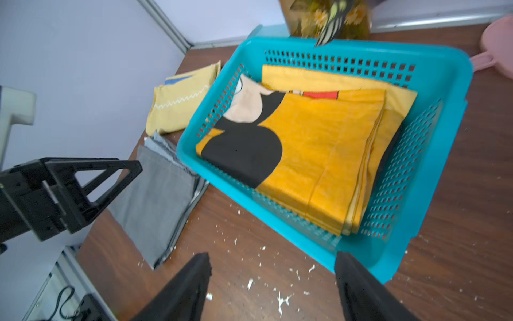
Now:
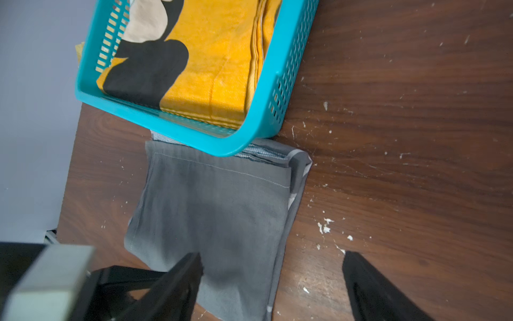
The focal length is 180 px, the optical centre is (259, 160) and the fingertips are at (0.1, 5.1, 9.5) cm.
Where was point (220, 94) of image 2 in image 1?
[320, 201]
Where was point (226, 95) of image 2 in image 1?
[328, 204]
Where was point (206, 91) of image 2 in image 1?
[306, 193]
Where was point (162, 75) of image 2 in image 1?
[258, 159]
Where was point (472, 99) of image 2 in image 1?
out of view
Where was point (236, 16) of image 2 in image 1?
[334, 136]
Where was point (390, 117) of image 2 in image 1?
[464, 258]
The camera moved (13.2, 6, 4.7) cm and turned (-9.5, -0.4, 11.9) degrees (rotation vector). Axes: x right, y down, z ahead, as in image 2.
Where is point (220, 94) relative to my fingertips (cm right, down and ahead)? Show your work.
In image 1: (320, 201)
Lens distortion: small
With the camera's turn undone = (320, 201) rotated by (9.5, 0.4, -11.9) degrees = (324, 157)
Shift in x = 324 − 220 = 104 px
Pixels from centre = 324 − 259 = 65 px
Depth = (focal length × move right − pixels from centre × move ahead) / shift = (180 × 13.2 − 65 × 4.7) / 104 = (2376 − 305.5) / 104 = 2070.5 / 104 = 19.9 cm
Right of the camera ≈ -4.3 cm
Down from the camera ≈ -6.8 cm
From the fingertips = (right, down, depth) − fingertips = (-4.3, -6.8, 19.9) − (0.1, 5.1, 9.5) = (-4.4, -11.9, 10.4) cm
Between the fingers? no
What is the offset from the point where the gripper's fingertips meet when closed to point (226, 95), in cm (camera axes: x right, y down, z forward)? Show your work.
In image 1: (328, 204)
Lens distortion: small
With the camera's turn undone = (328, 204) rotated by (9.5, 0.4, -11.9) degrees = (332, 159)
Shift in x = 332 − 226 = 106 px
Pixels from centre = 332 − 259 = 73 px
Depth = (focal length × move right − pixels from centre × move ahead) / shift = (180 × 13.2 − 73 × 4.7) / 106 = (2376 − 343.1) / 106 = 2032.9 / 106 = 19.2 cm
Right of the camera ≈ -3.4 cm
Down from the camera ≈ -6.5 cm
From the fingertips = (right, down, depth) − fingertips = (-3.4, -6.5, 19.2) − (0.1, 5.1, 9.5) = (-3.5, -11.6, 9.7) cm
Between the fingers? no
